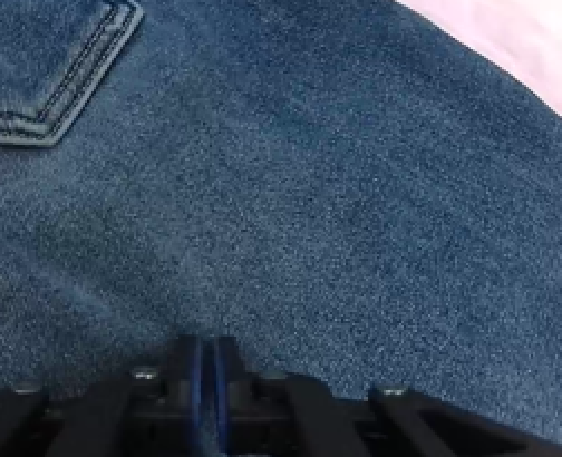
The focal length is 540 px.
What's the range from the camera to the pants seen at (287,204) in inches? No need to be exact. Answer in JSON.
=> {"answer_in": 6}
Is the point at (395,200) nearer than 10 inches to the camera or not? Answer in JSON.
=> {"answer": true}
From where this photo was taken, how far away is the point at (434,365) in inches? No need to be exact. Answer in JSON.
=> {"answer_in": 6}
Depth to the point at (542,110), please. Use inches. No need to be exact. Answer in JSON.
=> {"answer_in": 7}
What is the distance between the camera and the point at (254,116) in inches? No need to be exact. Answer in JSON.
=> {"answer_in": 6}
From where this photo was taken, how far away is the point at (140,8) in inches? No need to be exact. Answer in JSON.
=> {"answer_in": 6}
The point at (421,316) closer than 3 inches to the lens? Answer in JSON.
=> {"answer": false}
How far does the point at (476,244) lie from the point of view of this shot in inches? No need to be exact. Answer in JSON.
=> {"answer_in": 6}
